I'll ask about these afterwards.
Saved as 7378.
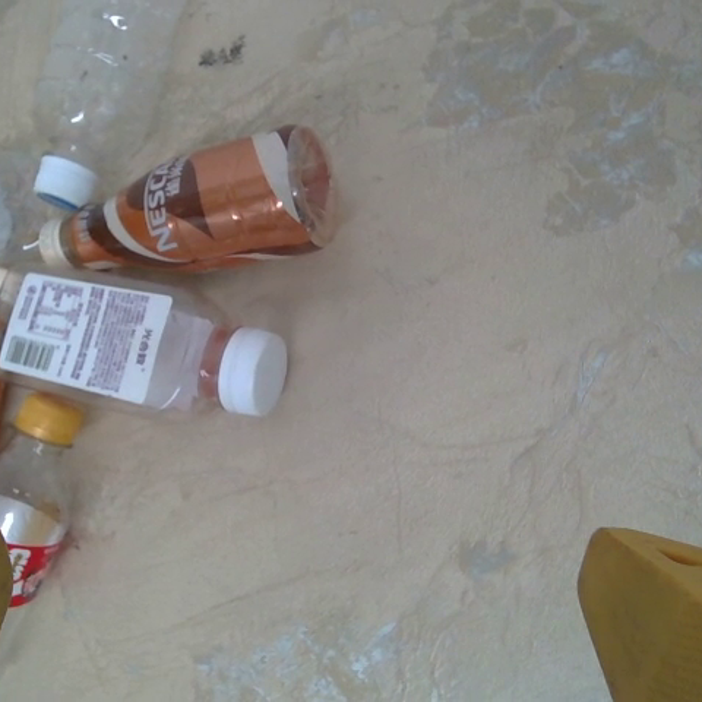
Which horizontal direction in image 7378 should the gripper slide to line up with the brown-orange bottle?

Left.

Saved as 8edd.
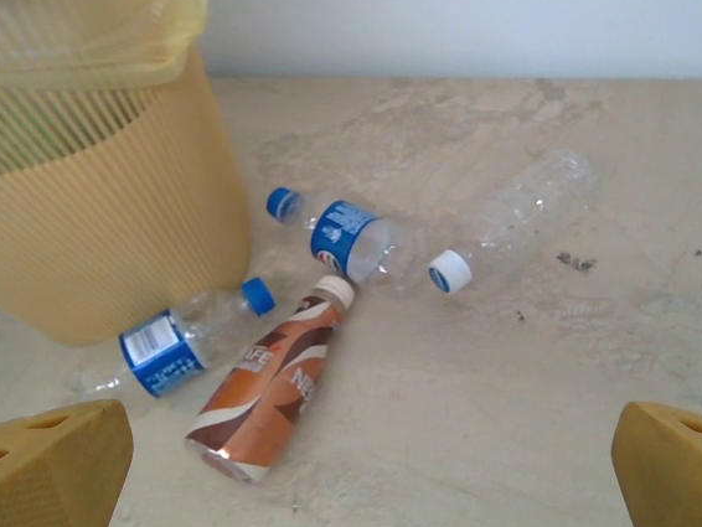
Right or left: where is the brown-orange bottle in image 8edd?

Left.

